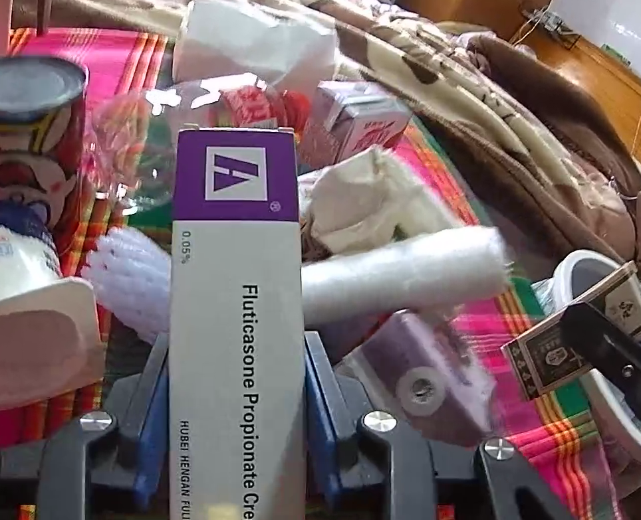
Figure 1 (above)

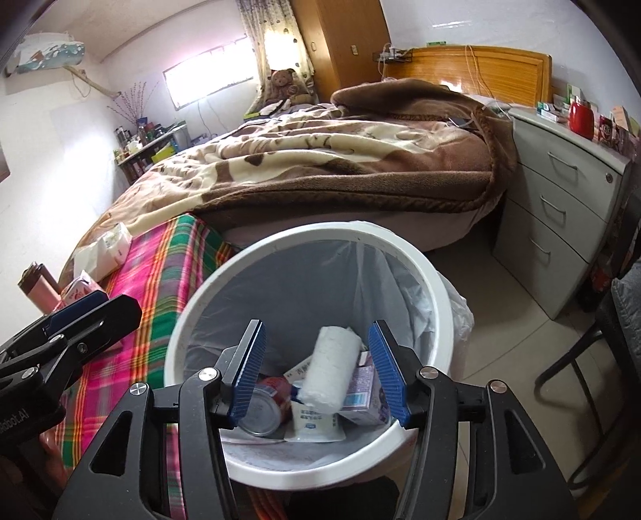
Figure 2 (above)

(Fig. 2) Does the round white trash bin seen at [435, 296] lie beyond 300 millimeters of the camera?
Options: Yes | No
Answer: No
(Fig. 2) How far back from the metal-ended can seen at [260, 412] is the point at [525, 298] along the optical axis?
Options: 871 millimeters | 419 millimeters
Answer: 419 millimeters
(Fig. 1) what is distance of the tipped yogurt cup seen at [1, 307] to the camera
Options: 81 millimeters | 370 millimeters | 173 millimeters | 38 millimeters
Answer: 81 millimeters
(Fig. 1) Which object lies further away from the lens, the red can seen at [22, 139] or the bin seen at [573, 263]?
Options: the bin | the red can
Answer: the bin
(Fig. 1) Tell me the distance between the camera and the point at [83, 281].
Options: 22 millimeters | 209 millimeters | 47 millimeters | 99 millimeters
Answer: 99 millimeters
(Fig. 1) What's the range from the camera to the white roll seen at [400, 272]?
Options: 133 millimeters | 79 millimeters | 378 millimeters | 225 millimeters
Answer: 133 millimeters
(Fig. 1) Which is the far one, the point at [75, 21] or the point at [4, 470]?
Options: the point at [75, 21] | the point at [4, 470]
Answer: the point at [75, 21]
